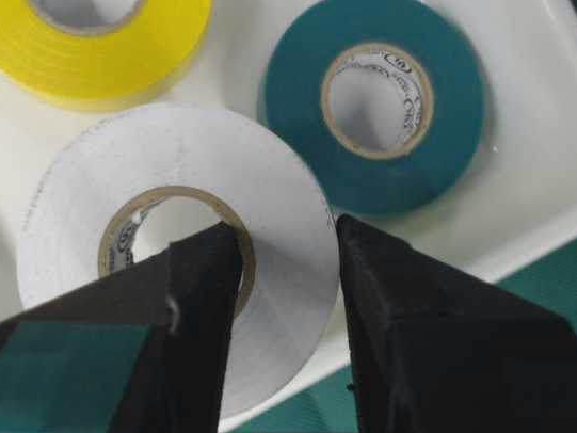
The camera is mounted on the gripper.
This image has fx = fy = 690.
(1) how far away is pixel 12,430 from the camera in this shot
Solution: 7.8 cm
(2) how far away is the teal roll located at 374,99 from the camera in this shot
Solution: 23.1 cm
(3) Can you tell if pixel 289,183 is more than 7.3 cm away from the camera? Reply YES or NO.
Solution: YES
(4) Tell me how far it is between the teal roll located at 374,99 and pixel 198,155.
Solution: 10.5 cm
(5) How far away from the viewer does pixel 219,277 sit?
Solution: 12.3 cm
(6) Estimate depth: pixel 183,20.
Solution: 21.2 cm
(7) Range to pixel 566,356?
Solution: 8.0 cm
